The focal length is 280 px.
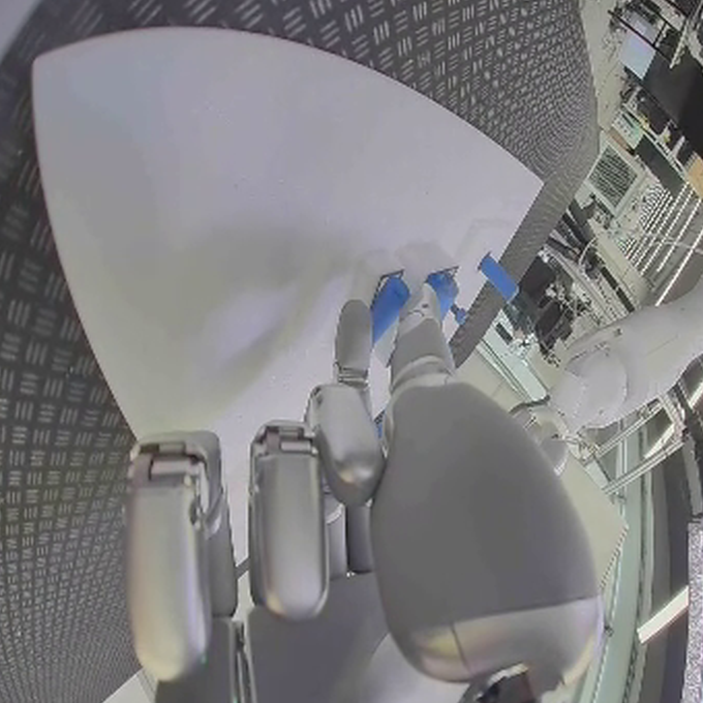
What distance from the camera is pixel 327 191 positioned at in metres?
0.10

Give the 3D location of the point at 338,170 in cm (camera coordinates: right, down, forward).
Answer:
(-0.6, -5.2, 9.4)

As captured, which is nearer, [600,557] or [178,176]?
[178,176]

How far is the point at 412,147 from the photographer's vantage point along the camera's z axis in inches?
4.31

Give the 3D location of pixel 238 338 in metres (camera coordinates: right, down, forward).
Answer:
(-0.045, -0.005, 0.107)

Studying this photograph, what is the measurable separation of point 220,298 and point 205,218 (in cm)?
2.5

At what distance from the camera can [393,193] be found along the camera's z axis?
0.12 meters

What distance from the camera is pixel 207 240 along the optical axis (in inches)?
3.01

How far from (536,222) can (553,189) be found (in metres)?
0.05

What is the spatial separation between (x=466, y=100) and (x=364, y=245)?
79mm

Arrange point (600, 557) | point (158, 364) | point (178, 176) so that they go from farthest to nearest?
point (600, 557) → point (158, 364) → point (178, 176)

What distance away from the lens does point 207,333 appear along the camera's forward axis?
95mm

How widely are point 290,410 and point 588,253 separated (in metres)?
0.81

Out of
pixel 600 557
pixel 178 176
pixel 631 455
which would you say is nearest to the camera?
pixel 178 176

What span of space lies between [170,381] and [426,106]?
0.13m

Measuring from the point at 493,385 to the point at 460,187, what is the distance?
122.3 cm

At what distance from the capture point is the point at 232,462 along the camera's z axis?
6.15 inches

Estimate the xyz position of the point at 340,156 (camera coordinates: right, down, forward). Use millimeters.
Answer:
(-5, -55, 91)

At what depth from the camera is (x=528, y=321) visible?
5.638ft

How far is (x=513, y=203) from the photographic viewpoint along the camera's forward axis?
233 millimetres

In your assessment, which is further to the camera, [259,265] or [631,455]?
[631,455]

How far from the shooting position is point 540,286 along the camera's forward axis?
1590 mm

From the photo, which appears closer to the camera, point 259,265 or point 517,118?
point 259,265
